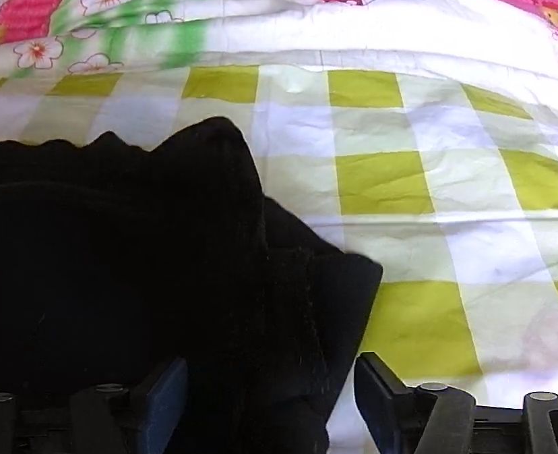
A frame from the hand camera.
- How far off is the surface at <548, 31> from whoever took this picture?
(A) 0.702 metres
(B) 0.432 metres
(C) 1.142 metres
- B
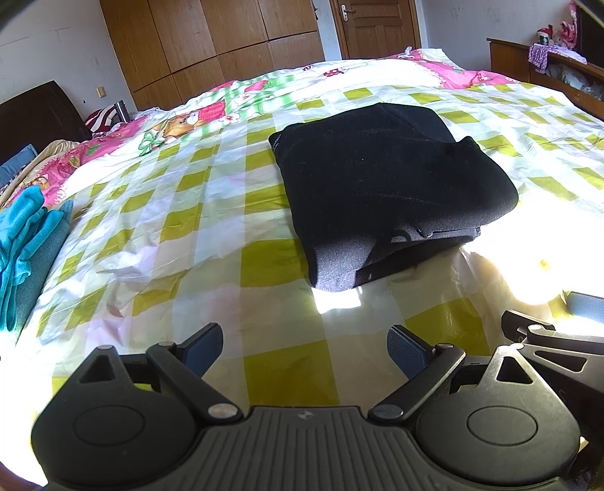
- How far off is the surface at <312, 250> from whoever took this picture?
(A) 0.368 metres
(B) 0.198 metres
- B
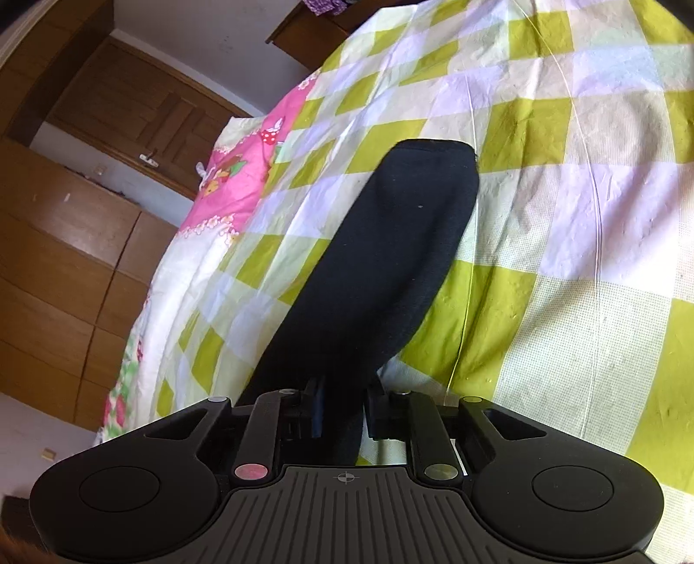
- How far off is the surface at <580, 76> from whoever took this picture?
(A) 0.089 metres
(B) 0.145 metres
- A
